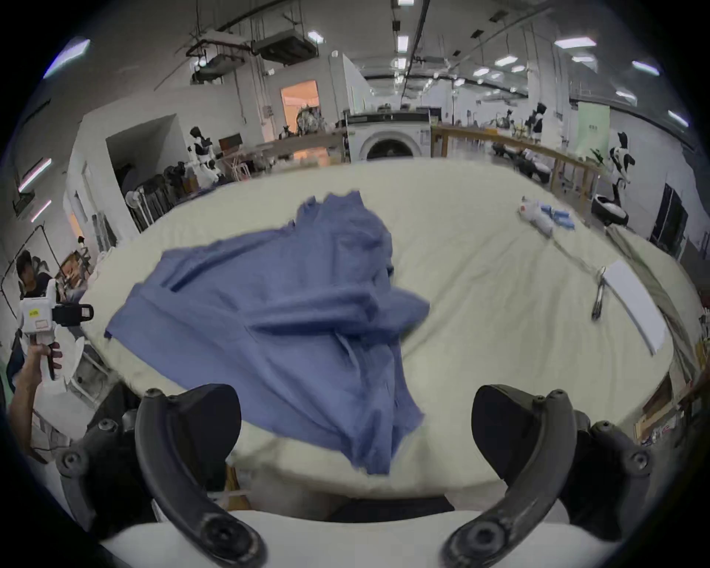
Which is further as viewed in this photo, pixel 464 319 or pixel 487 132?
pixel 487 132

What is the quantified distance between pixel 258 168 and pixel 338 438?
255.06 inches

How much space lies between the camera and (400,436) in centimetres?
13.8

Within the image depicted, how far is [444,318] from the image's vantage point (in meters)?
0.224

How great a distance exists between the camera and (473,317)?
0.711 feet

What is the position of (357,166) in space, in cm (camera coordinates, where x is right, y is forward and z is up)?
(1.0, 84.9, 52.4)

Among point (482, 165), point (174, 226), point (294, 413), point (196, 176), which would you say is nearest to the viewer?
point (294, 413)

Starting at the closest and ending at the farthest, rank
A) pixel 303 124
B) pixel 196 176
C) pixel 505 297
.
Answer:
pixel 505 297 < pixel 303 124 < pixel 196 176

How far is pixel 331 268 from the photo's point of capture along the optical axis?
0.926 feet

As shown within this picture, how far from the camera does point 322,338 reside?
0.669ft

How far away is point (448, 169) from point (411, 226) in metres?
0.546

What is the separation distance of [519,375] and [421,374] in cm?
10.3

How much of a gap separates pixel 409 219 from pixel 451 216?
9.2cm

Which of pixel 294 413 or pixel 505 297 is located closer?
pixel 294 413

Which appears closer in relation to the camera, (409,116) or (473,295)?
(473,295)

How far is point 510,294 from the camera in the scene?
0.229m

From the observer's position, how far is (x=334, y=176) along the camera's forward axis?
29.48 inches

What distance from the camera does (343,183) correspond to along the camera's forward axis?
651 mm

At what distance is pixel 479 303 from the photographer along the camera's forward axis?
23.0 centimetres

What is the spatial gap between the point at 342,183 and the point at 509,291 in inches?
23.50

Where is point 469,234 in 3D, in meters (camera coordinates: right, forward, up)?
(0.210, 0.342, 0.091)

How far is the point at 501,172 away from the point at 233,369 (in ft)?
3.723

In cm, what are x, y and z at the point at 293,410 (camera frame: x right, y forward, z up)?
(-5.6, 16.4, -11.5)
